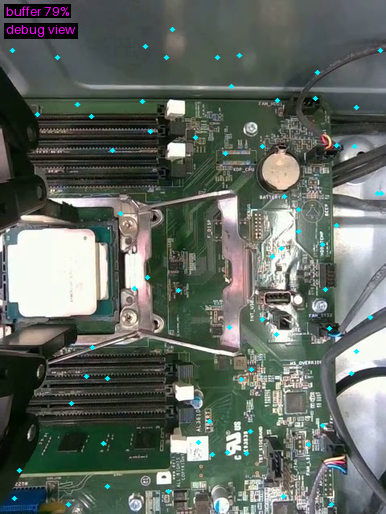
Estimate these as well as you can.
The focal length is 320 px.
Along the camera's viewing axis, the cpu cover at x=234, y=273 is 16.7 centimeters out.
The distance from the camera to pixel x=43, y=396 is 16.0 centimeters.
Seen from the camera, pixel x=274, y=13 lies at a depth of 11.3 centimeters.
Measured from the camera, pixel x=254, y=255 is 16.9 centimeters away.
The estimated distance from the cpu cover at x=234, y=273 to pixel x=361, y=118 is 11.9 centimeters.
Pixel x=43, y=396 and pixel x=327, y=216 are 17.5 centimeters apart.
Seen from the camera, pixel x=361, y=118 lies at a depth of 18.4 centimeters.
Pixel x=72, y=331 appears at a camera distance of 14.4 centimeters.
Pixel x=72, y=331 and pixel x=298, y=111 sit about 14.9 centimeters from each other.
